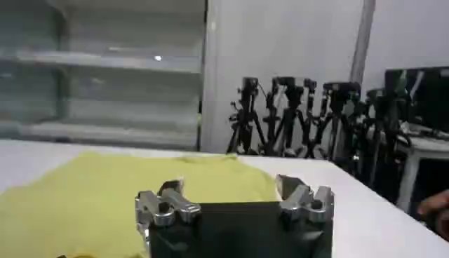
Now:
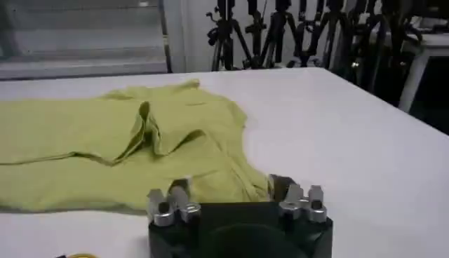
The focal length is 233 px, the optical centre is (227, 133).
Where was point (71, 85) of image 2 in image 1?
[129, 154]
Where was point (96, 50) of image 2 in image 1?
[132, 120]
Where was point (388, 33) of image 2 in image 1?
[382, 132]
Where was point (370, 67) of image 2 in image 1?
[369, 160]
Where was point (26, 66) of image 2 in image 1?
[75, 128]
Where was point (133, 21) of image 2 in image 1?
[168, 101]
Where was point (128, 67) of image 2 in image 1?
[160, 139]
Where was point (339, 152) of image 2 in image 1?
[347, 232]
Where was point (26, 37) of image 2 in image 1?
[77, 104]
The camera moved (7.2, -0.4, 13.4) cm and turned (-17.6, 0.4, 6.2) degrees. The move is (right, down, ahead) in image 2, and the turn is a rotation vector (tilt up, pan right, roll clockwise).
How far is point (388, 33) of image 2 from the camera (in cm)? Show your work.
In image 1: (382, 132)
Lens distortion: small
Corrected for the turn = (382, 132) rotated by (17.6, -0.4, -6.2) degrees = (384, 40)
Parallax in y = 40 - 33 = 7 px, too small to triangulate
Depth ≈ 114.0 cm
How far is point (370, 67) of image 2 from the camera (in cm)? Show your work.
In image 1: (369, 160)
Lens distortion: small
Corrected for the turn = (369, 160) rotated by (17.6, -0.4, -6.2) degrees = (368, 72)
Parallax in y = 72 - 67 = 5 px, too small to triangulate
Depth ≈ 119.1 cm
